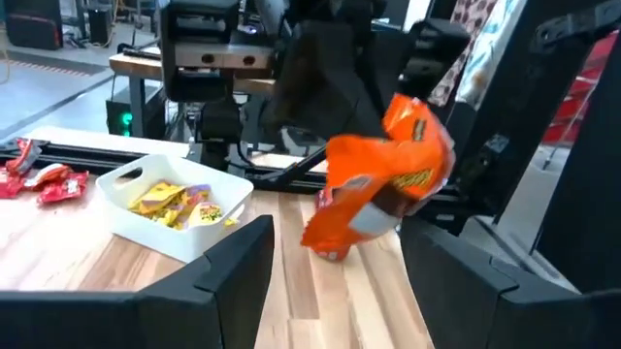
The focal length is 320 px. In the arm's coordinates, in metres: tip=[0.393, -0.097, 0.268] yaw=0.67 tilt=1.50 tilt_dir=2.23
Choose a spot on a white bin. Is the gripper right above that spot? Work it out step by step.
White bin: at (175, 209)
Spot straight below the gripper: below the picture
Offset right in the picture ≈ -0.190 m
Offset up in the picture ≈ 0.335 m
Picture right, in the arm's axes = (cos(yaw), sin(yaw)) = (cos(0.67), sin(0.67)) = (0.784, 0.621)
Picture up, in the arm's axes = (-sin(yaw), cos(yaw)) = (-0.621, 0.784)
Move = offset right × picture right + offset up × picture up = -0.190 × (0.784, 0.621) + 0.335 × (-0.621, 0.784) = (-0.357, 0.145) m
New position = tip + move = (0.393, -0.097) + (-0.357, 0.145) = (0.036, 0.048) m
Length of the move = √((-0.357)² + 0.145²) = 0.385 m
Lined up (within 0.02 m)? 0.385 ≥ 0.02, so no
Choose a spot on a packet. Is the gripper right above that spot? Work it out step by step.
Packet: at (382, 179)
Spot straight below the gripper: below the picture
Offset right in the picture ≈ 0.013 m
Offset up in the picture ≈ 0.011 m
Picture right, in the arm's axes = (cos(yaw), sin(yaw)) = (cos(0.67), sin(0.67)) = (0.784, 0.621)
Picture up, in the arm's axes = (-sin(yaw), cos(yaw)) = (-0.621, 0.784)
Move = offset right × picture right + offset up × picture up = 0.013 × (0.784, 0.621) + 0.011 × (-0.621, 0.784) = (0.003, 0.017) m
New position = tip + move = (0.393, -0.097) + (0.003, 0.017) = (0.396, -0.080) m
Length of the move = √(0.003² + 0.017²) = 0.017 m
Lined up (within 0.02 m)? 0.017 < 0.02, so yes
